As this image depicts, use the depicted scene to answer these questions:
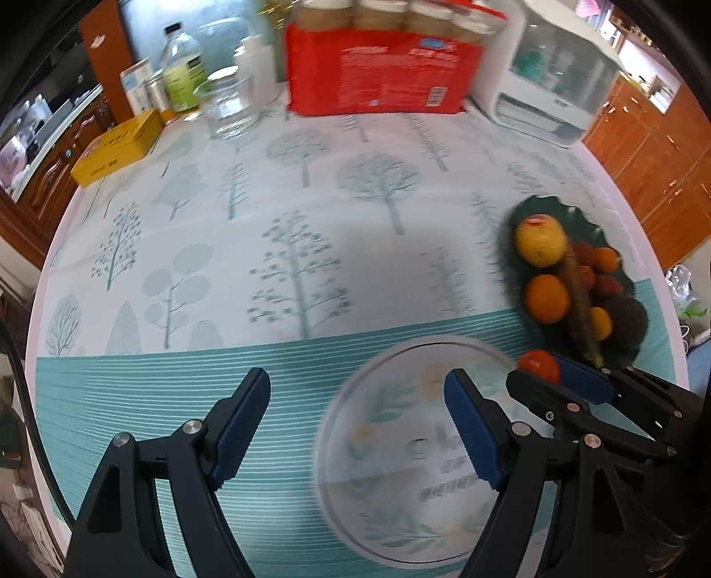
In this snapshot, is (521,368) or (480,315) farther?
(480,315)

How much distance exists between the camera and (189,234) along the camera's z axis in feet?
0.788

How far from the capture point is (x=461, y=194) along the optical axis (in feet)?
0.917

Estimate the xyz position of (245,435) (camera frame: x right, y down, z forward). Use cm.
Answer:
(-4.0, 4.9, 8.6)

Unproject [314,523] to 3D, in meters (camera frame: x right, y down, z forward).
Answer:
(-0.029, 0.165, 0.153)

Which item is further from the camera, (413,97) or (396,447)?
(413,97)

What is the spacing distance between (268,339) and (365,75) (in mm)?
340

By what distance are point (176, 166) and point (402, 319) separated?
0.352 meters

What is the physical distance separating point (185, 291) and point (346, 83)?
1.049 ft

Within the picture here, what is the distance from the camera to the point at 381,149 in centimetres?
30.2

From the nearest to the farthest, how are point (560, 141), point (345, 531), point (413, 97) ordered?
point (345, 531) < point (413, 97) < point (560, 141)

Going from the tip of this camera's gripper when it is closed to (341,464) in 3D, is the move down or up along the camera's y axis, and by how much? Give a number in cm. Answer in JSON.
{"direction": "down", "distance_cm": 8.3}

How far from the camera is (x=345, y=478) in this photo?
16.9 cm

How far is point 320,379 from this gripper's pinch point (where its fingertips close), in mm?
75

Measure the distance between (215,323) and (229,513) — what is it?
160mm

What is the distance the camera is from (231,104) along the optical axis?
267mm

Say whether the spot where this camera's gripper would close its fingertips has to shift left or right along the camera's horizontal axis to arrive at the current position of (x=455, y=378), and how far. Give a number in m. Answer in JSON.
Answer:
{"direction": "right", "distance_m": 0.042}

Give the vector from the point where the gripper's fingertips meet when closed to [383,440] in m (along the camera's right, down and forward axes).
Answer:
(0.022, 0.067, 0.051)

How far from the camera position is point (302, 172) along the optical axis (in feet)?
0.911

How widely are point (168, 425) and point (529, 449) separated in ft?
0.792

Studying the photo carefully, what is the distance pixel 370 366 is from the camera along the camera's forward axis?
0.666 ft

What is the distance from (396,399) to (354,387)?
0.033 meters

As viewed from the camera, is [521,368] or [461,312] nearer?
[521,368]

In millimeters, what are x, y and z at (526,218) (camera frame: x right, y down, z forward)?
(182, -87, 237)

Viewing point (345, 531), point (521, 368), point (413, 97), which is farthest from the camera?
point (413, 97)

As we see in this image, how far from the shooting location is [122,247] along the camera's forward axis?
23.1cm

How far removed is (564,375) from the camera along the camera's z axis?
0.128 metres
